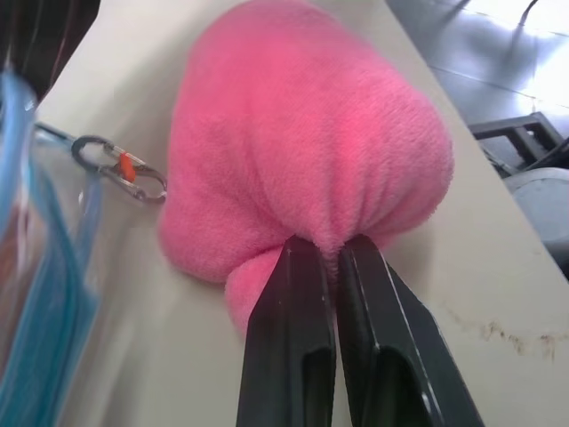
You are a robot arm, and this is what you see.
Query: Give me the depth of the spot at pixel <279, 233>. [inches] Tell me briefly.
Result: 3.8 inches from the camera.
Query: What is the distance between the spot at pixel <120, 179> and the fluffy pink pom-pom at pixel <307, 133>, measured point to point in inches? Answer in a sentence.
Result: They're about 4.0 inches apart.
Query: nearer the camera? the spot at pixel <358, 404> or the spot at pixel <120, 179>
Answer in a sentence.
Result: The spot at pixel <358, 404> is closest.
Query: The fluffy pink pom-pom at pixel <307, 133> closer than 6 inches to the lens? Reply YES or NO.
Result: YES
